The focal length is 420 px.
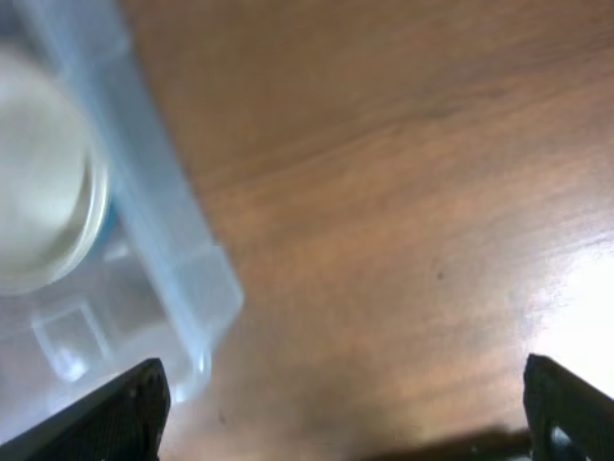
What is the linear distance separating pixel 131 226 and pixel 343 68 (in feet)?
0.87

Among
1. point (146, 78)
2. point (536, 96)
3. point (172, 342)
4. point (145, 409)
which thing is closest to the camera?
point (145, 409)

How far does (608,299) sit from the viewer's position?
1.163ft

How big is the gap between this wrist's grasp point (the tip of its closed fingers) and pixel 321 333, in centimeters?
32.8

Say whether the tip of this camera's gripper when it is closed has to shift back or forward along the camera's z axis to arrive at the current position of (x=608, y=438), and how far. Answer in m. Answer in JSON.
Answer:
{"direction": "back", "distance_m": 0.032}

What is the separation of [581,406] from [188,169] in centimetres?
39.6

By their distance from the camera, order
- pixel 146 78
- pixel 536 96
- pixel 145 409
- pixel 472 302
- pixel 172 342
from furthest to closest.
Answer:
pixel 172 342 > pixel 146 78 > pixel 472 302 > pixel 536 96 > pixel 145 409

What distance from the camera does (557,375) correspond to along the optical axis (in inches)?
3.08

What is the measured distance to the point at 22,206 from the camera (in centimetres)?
44.2

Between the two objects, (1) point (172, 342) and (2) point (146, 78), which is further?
(1) point (172, 342)

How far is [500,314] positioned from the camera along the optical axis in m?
0.38

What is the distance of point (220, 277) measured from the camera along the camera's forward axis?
427 mm

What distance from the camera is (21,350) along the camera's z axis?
0.49m

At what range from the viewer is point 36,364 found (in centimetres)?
49.3

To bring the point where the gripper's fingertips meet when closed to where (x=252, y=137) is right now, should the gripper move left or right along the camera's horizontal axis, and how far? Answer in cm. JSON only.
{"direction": "left", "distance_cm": 5.8}

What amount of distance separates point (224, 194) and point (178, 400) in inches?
9.19

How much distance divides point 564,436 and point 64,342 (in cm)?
52.3

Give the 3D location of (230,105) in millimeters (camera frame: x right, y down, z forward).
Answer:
(-71, -118, 398)

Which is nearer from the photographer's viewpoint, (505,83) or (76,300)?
(505,83)

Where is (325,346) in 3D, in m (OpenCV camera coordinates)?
(0.019, 0.116, 0.417)

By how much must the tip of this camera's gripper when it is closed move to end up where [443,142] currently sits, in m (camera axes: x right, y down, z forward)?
(0.116, -0.113, 0.269)

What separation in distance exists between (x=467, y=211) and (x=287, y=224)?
0.555ft

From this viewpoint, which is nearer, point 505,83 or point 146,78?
point 505,83

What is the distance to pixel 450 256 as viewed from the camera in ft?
1.24

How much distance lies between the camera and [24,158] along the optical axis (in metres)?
0.44

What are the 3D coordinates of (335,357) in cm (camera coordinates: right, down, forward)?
(3.0, 12.8, 41.7)

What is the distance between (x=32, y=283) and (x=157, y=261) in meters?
0.11
